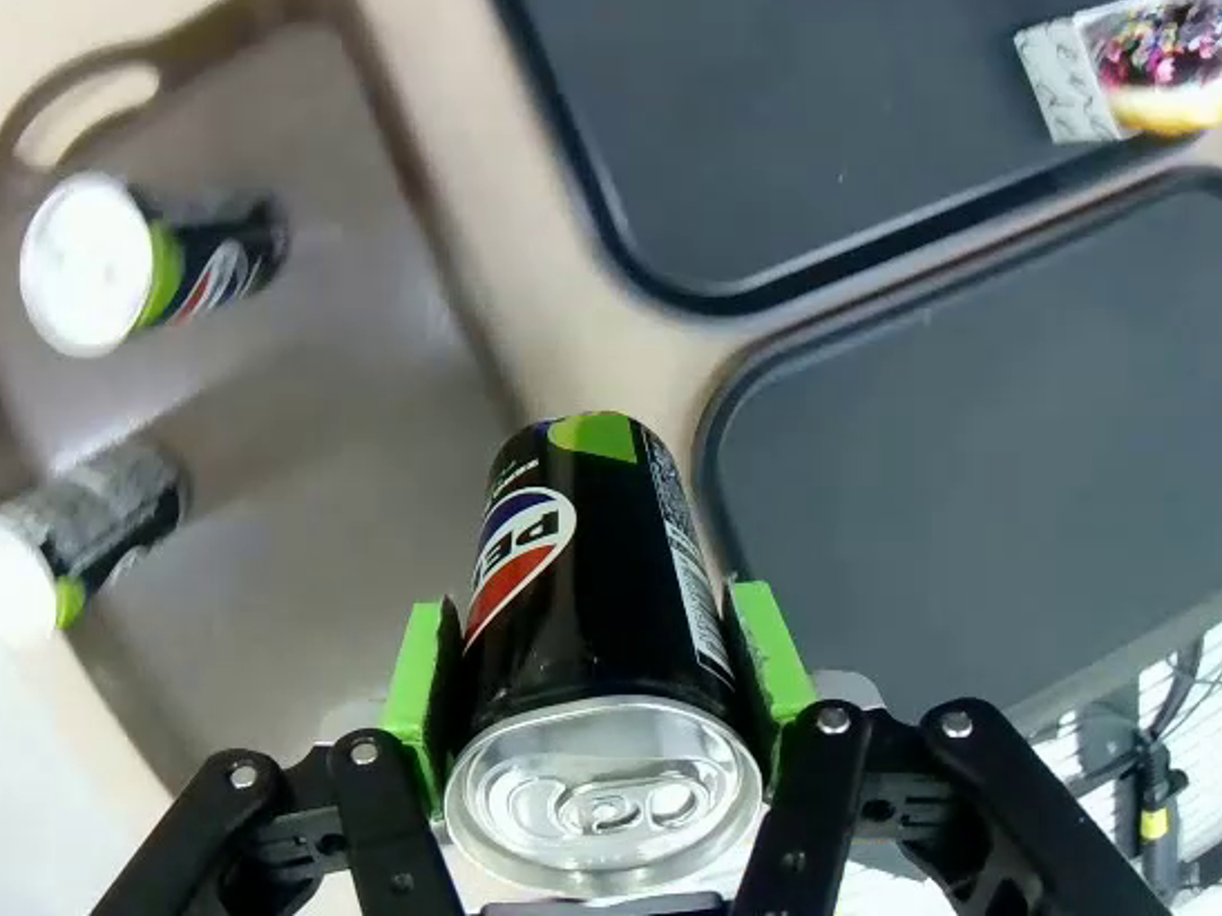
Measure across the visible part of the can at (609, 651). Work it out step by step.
Real size ~ 4.3 cm
Edge pixels: (463, 689), (719, 624)
Size in pixels = sqrt((719 - 463)**2 + (689 - 624)**2) = 264 px
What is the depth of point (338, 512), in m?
0.362
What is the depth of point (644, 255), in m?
0.328
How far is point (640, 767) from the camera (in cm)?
10.6
